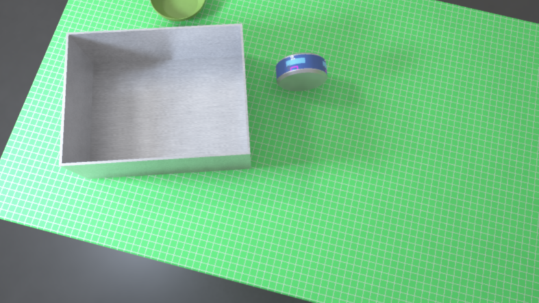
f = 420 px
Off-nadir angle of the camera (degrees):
14
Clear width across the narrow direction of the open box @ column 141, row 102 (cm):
20
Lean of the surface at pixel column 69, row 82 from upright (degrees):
1
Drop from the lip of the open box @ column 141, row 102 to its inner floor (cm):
10
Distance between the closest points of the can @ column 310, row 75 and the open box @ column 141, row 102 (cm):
5
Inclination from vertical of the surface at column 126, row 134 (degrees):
90
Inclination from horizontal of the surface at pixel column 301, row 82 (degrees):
90
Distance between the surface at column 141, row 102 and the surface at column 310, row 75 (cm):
29
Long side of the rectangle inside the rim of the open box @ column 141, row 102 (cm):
27
